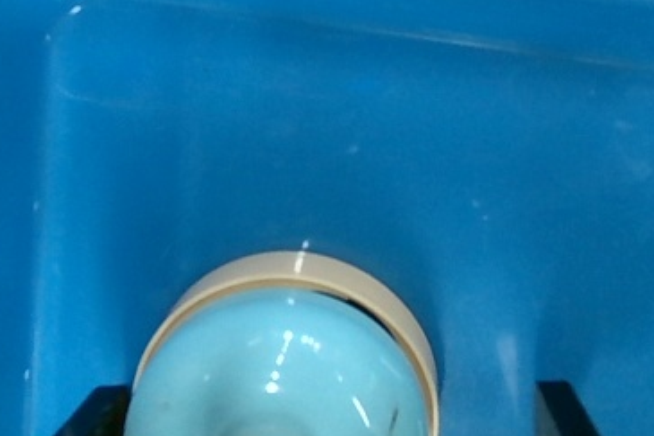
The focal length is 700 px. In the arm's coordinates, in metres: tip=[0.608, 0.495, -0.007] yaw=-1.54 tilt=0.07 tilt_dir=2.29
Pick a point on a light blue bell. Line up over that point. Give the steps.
Light blue bell: pixel (280, 426)
Going straight down, the gripper lands at: (332, 397)
Offset right in the image ≈ -0.004 m
Offset up in the image ≈ 0.018 m, ignoring height (the point only appears below the landing spot because of the viewpoint)
Image right, in the arm's axes = (cos(yaw), sin(yaw)) = (cos(-1.54), sin(-1.54)) = (0.031, -1.000)
Image up, in the arm's axes = (-sin(yaw), cos(yaw)) = (1.000, 0.031)
Move = offset right × image right + offset up × image up = -0.004 × (0.031, -1.000) + 0.018 × (1.000, 0.031) = (0.018, 0.005) m
New position = tip + move = (0.608, 0.495) + (0.018, 0.005) = (0.626, 0.500) m
Length of the move = √(0.018² + 0.005²) = 0.019 m
Lined up to begin with (within 0.02 m)? 0.019 < 0.02, so yes
